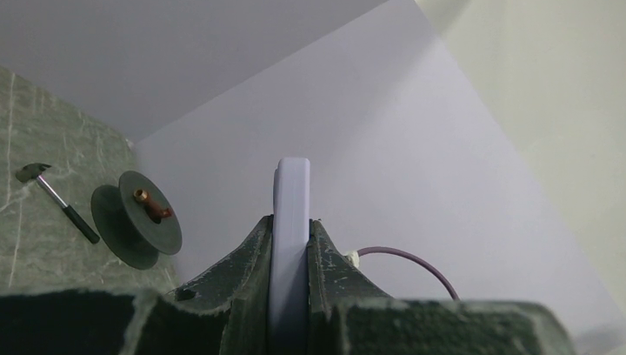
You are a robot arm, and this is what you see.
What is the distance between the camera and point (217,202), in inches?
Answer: 38.2 in
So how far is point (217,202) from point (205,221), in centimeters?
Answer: 5.8 cm
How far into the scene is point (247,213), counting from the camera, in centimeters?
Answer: 95.2 cm
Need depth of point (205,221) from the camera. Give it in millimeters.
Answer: 961 mm
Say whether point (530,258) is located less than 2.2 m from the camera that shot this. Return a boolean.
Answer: True
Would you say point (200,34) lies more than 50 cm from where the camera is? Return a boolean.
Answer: True
